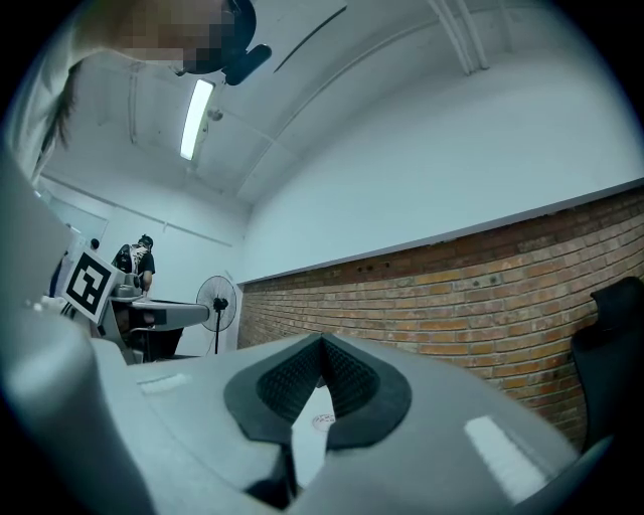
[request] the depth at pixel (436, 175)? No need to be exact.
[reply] 27 inches
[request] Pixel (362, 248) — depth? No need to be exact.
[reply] 35 inches
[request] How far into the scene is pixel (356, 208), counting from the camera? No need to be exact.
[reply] 40 inches
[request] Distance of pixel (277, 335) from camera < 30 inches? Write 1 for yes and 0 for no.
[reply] 0
